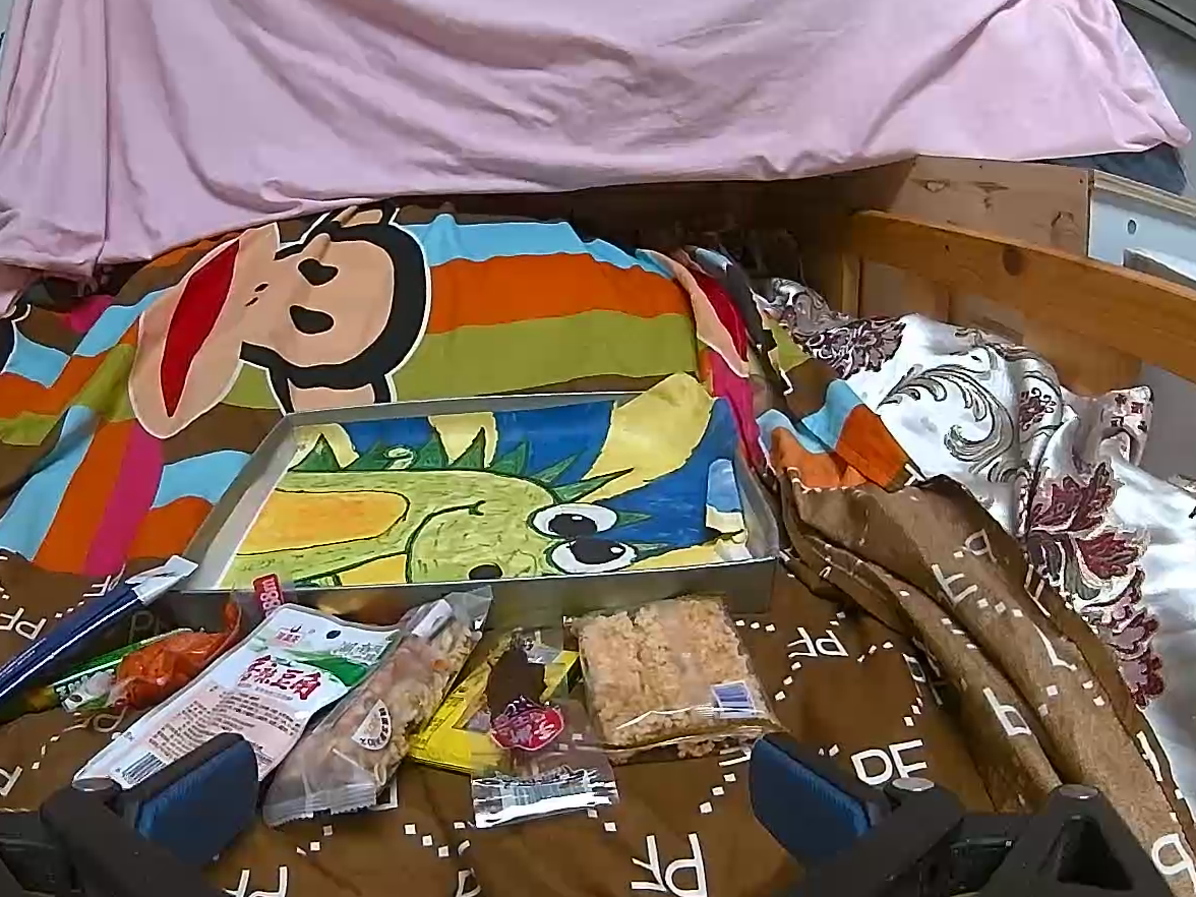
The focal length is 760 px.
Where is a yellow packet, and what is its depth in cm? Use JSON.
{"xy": [455, 731], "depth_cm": 32.1}
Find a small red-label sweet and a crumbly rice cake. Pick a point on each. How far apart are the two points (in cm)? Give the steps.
Small red-label sweet: at (531, 731), depth ≈ 30.2 cm
Crumbly rice cake: at (663, 670), depth ≈ 32.7 cm
Offset across the image ≈ 6.3 cm
Depth offset = 32.7 − 30.2 = 2.5 cm
Distance = √(offset across the image² + depth offset²) = √(6.3² + 2.5²) = 6.8 cm
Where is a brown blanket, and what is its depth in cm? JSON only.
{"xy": [597, 884], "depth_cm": 24.7}
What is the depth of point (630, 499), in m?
0.508
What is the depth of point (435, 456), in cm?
59.5
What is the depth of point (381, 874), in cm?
26.8
